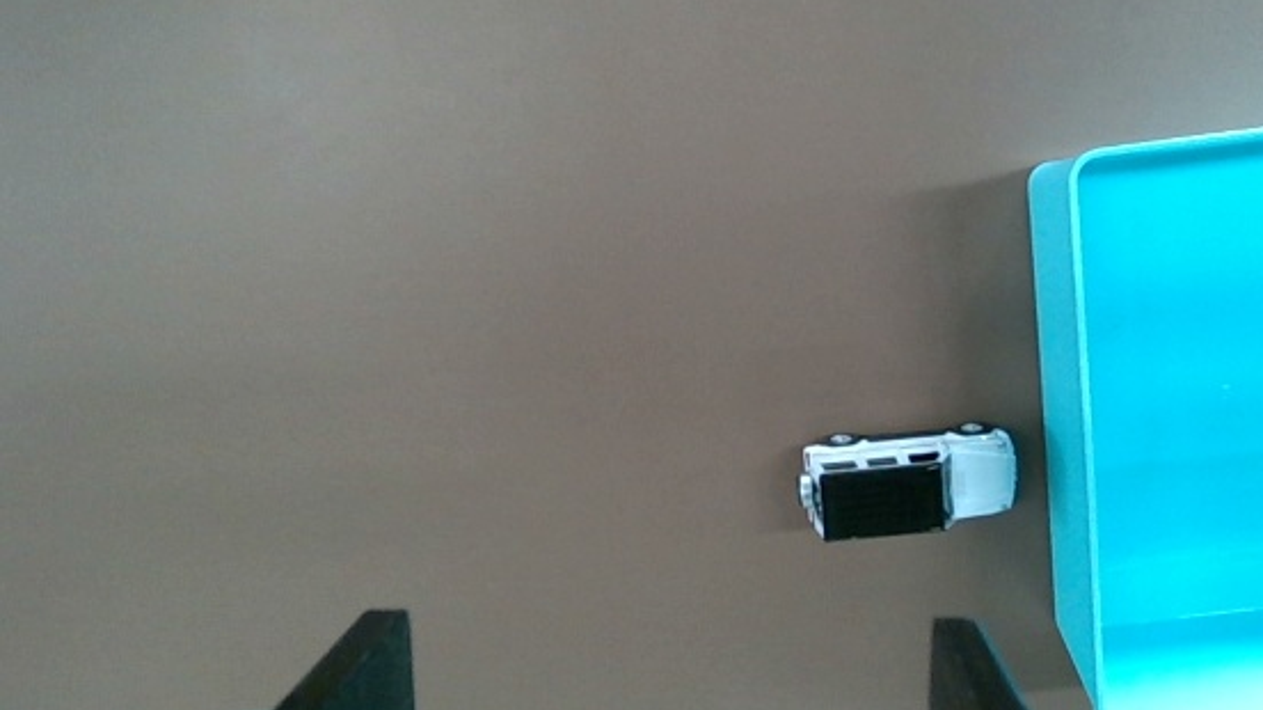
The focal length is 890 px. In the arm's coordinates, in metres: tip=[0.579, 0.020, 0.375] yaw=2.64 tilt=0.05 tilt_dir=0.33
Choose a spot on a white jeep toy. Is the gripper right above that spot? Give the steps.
White jeep toy: at (909, 482)
Where the gripper would land: (735, 312)
Error right in the image ≈ 0.098 m
Error up in the image ≈ -0.092 m
Image right, in the arm's axes = (cos(yaw), sin(yaw)) = (cos(2.64), sin(2.64)) = (-0.877, 0.481)
Image up, in the arm's axes = (-sin(yaw), cos(yaw)) = (-0.481, -0.877)
Move = error right · image right + error up · image up = 0.098 · (-0.877, 0.481) + (-0.092) · (-0.481, -0.877) = (-0.042, 0.128) m
Goal = tip + move = (0.579, 0.020) + (-0.042, 0.128) = (0.537, 0.148) m
Length of the move = √((-0.042)² + 0.128²) = 0.135 m
Lined up (within 0.02 m)? 0.135 ≥ 0.02, so no
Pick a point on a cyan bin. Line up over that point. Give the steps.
Cyan bin: at (1062, 420)
Where the gripper would land: (735, 312)
Error right in the image ≈ 0.185 m
Error up in the image ≈ -0.056 m
Image right, in the arm's axes = (cos(yaw), sin(yaw)) = (cos(2.64), sin(2.64)) = (-0.877, 0.481)
Image up, in the arm's axes = (-sin(yaw), cos(yaw)) = (-0.481, -0.877)
Move = error right · image right + error up · image up = 0.185 · (-0.877, 0.481) + (-0.056) · (-0.481, -0.877) = (-0.135, 0.138) m
Goal = tip + move = (0.579, 0.020) + (-0.135, 0.138) = (0.444, 0.158) m
Length of the move = √((-0.135)² + 0.138²) = 0.193 m
Lined up already (within 0.02 m)? 0.193 ≥ 0.02, so no
